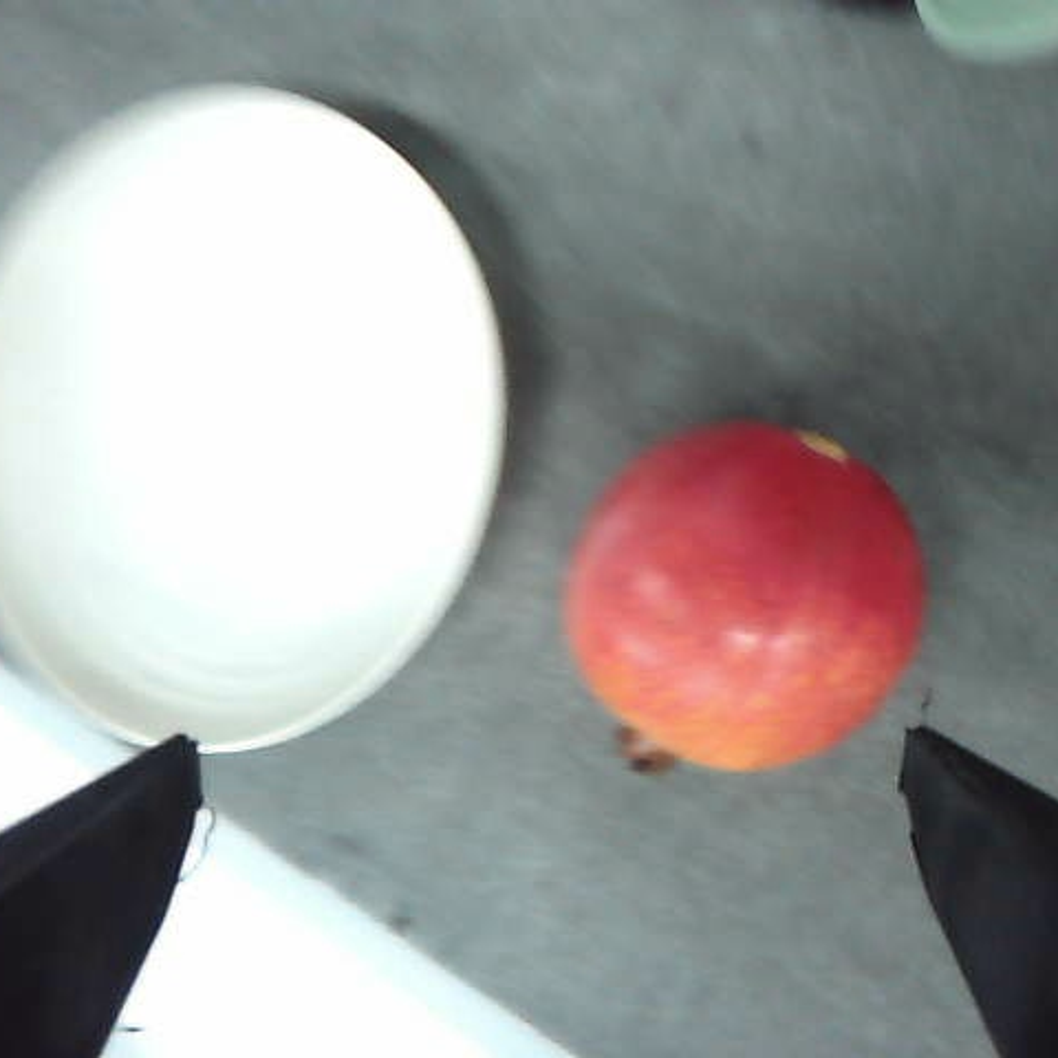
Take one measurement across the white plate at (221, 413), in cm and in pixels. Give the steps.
Actual size ≈ 19.8 cm
Edge pixels: (223, 87), (223, 748)
Size in pixels = 748 − 87 = 661 px
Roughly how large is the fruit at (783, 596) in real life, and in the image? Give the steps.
Actual size ≈ 7.6 cm
Edge pixels: (567, 596), (922, 596)
Size in pixels = 922 − 567 = 355 px
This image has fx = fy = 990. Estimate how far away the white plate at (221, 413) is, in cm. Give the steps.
Depth = focal length × actual size / size in pixels = 990 × 19.8 / 661 = 29.7 cm
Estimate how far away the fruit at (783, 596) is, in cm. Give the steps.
Depth = focal length × actual size / size in pixels = 990 × 7.6 / 355 = 21.2 cm
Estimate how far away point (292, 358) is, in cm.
31.5
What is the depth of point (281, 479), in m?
0.32
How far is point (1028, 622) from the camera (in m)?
0.25
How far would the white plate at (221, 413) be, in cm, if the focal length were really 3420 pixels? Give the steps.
Depth = focal length × actual size / size in pixels = 3420 × 19.8 / 661 = 102.4 cm
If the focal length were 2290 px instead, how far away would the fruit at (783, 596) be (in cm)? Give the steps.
Depth = focal length × actual size / size in pixels = 2290 × 7.6 / 355 = 49.0 cm
